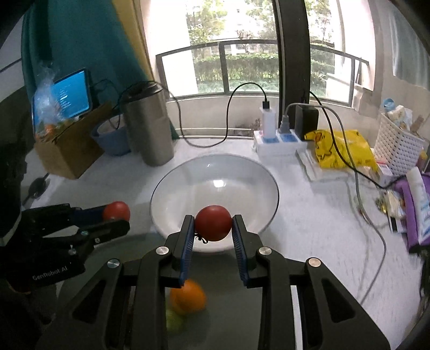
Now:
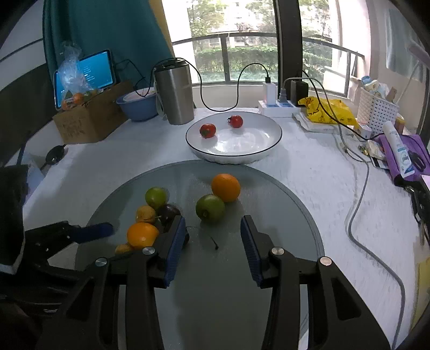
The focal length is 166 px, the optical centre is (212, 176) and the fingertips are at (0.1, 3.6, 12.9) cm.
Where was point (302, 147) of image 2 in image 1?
[305, 211]
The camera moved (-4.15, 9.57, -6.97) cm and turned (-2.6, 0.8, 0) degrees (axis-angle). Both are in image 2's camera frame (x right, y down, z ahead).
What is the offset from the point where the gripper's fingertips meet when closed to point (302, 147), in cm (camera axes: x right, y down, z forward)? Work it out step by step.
In image 1: (305, 211)
Lens distortion: too large to triangulate
Depth ≈ 27.6 cm
Right of the camera ≈ 17.0 cm
Down from the camera ≈ -5.4 cm
Offset = (right, down, depth) - fingertips = (17.0, -5.4, 27.6) - (0.1, 3.6, 12.9) = (16.9, -9.0, 14.7) cm
Is that point where the fingertips would close? no
